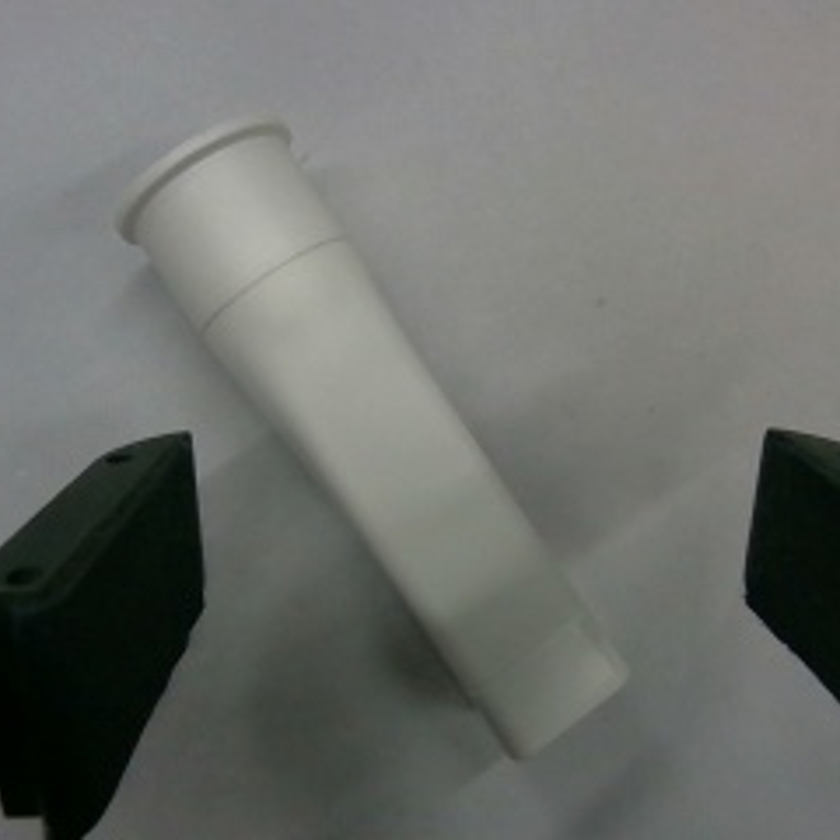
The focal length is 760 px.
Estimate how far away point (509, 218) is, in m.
0.12
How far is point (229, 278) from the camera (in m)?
0.09
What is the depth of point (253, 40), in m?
0.12
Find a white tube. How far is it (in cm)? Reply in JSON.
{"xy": [376, 439], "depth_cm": 9.5}
